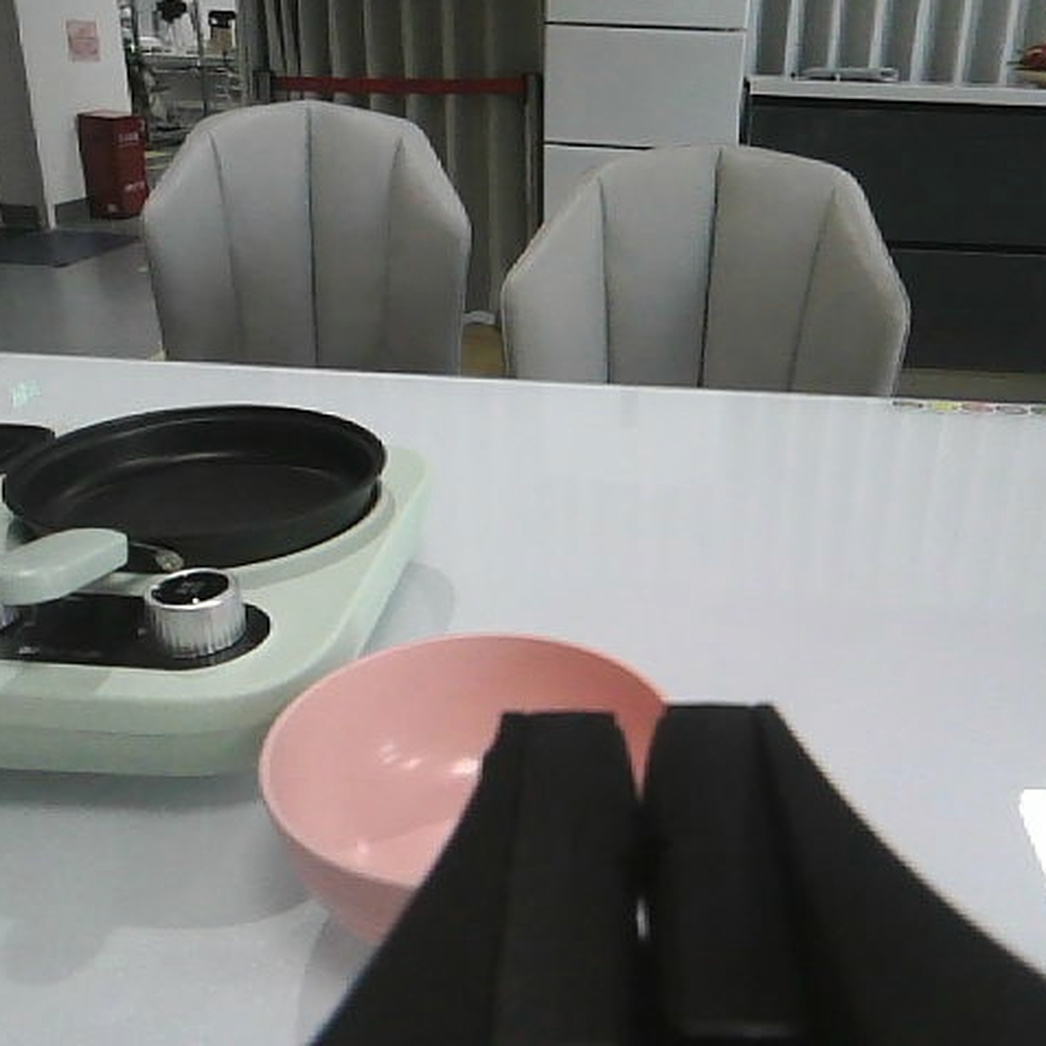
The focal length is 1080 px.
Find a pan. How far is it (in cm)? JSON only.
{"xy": [218, 485], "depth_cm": 53.5}
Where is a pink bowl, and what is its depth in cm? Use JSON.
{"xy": [369, 762], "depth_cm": 37.4}
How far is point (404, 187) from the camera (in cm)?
171.4
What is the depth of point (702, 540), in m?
0.631
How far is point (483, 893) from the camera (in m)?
0.080
